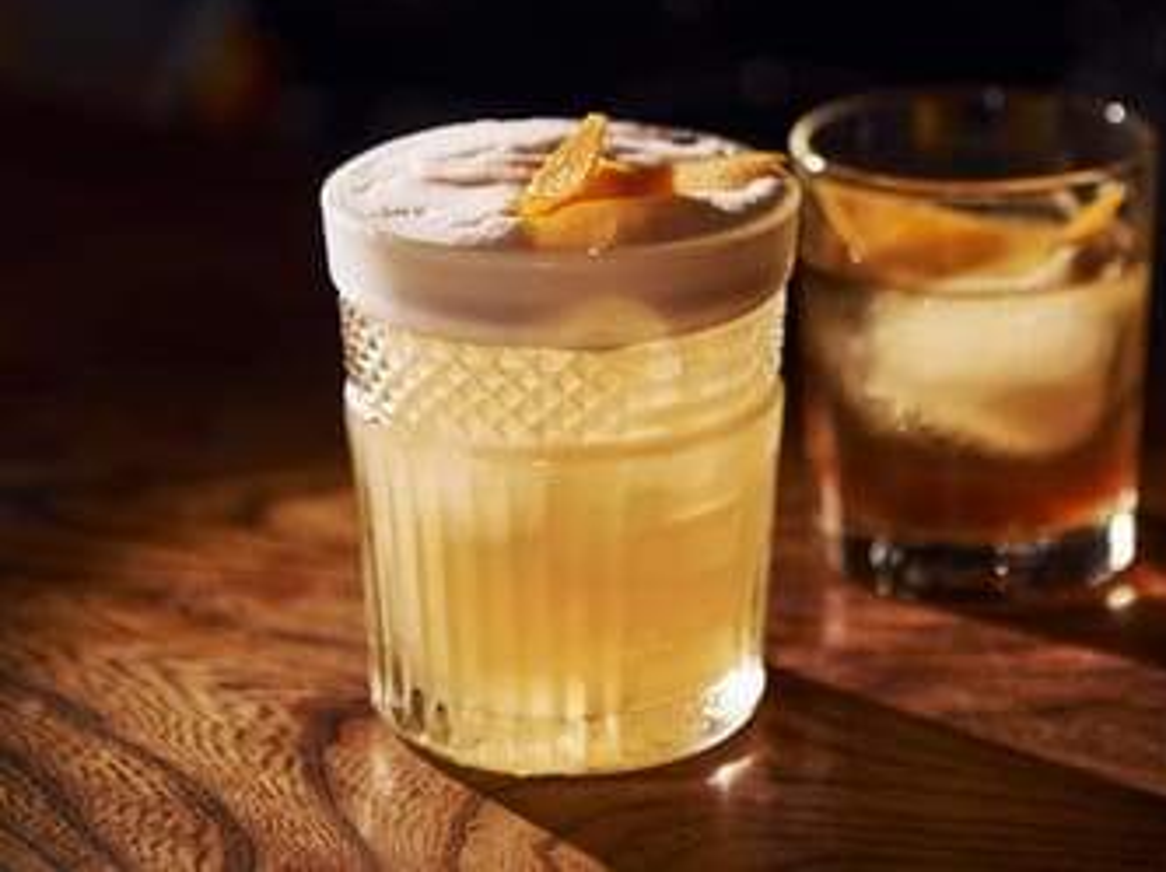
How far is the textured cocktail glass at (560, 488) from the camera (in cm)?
78.4
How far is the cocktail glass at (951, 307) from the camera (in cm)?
85.6
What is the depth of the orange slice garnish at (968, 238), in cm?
84.6
